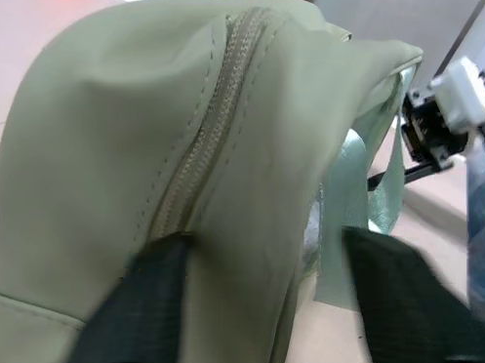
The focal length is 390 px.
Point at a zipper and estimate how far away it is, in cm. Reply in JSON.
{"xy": [246, 30], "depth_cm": 9.2}
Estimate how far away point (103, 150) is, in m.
0.10
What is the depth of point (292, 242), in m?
0.09
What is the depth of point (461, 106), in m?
0.32
